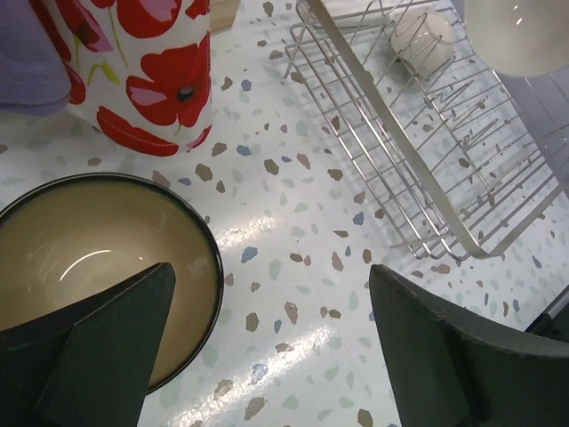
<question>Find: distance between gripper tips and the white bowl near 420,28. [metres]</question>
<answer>0.422 metres</answer>
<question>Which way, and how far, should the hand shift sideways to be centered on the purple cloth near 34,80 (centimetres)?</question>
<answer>12.2 centimetres left</answer>
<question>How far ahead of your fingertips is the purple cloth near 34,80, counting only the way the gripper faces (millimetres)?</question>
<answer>88 millimetres</answer>
